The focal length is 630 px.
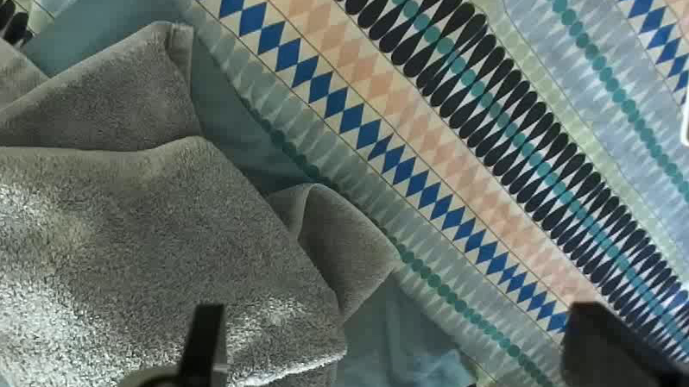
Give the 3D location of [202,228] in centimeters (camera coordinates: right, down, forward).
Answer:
(-11.7, 2.9, 51.0)

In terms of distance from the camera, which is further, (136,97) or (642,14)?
(642,14)

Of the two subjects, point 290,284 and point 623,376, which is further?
point 290,284

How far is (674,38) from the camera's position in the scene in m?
0.78

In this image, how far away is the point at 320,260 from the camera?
0.67 m

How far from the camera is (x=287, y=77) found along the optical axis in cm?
64.7

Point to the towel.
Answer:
(104, 230)

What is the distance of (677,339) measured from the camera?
1.00 meters

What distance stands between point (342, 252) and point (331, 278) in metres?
0.03

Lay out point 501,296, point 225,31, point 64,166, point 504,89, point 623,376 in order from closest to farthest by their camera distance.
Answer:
point 623,376 < point 64,166 < point 225,31 < point 504,89 < point 501,296

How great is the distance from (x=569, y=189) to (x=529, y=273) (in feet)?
0.40

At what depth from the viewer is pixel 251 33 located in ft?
2.02

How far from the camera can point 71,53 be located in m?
0.52

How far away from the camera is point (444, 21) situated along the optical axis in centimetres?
68.1

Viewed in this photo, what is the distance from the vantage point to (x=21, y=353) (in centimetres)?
44.0

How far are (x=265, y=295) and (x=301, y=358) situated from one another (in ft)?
0.20

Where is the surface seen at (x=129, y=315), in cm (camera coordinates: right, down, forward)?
(-15.7, 8.9, 44.3)

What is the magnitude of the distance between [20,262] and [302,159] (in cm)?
32.6
